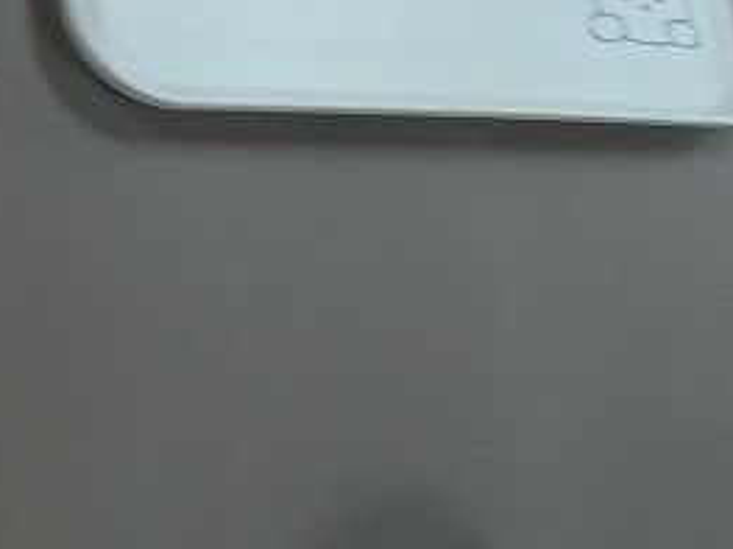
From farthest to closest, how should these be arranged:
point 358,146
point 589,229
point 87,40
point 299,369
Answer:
point 589,229
point 358,146
point 299,369
point 87,40

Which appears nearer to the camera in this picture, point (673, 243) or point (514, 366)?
point (514, 366)

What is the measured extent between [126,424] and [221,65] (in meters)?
0.114

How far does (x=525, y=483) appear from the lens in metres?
0.426

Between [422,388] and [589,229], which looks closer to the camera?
[422,388]

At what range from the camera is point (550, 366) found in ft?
1.453

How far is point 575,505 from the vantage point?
0.435m

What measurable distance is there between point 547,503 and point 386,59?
152 millimetres

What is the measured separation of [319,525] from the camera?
1.243 ft

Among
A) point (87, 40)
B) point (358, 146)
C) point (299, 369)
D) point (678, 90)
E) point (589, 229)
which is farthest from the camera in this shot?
point (678, 90)

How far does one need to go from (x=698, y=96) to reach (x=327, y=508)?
0.781 ft

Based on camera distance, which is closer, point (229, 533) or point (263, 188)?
point (229, 533)

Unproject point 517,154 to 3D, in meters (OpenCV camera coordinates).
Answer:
(0.052, -0.042, 0.456)

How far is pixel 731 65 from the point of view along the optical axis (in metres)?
0.531

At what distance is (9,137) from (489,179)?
0.170m

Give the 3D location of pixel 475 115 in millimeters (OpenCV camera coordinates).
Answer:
(36, -54, 439)

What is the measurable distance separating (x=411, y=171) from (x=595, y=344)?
0.296ft

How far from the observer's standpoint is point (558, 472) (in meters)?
0.434

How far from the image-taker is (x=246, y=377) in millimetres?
376

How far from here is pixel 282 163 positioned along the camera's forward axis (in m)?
0.399

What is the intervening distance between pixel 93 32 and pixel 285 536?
0.505ft

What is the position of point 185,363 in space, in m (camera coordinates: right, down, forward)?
(-0.051, 0.025, 0.365)

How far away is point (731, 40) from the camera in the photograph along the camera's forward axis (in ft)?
1.757
